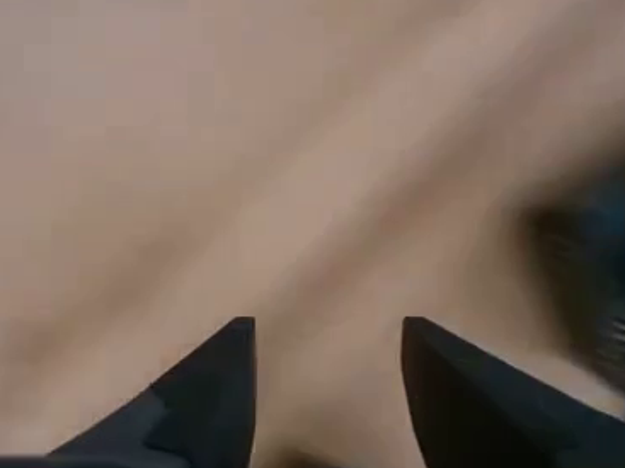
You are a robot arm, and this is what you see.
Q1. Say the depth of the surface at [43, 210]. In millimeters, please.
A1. Roughly 197 mm

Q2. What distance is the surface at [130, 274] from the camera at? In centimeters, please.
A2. Roughly 21.0 cm

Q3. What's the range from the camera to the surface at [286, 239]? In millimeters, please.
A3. Roughly 230 mm

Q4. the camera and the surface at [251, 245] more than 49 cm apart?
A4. No

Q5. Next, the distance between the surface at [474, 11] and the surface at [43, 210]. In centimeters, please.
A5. Roughly 19.9 cm

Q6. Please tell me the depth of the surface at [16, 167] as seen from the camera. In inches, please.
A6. Roughly 7.6 in

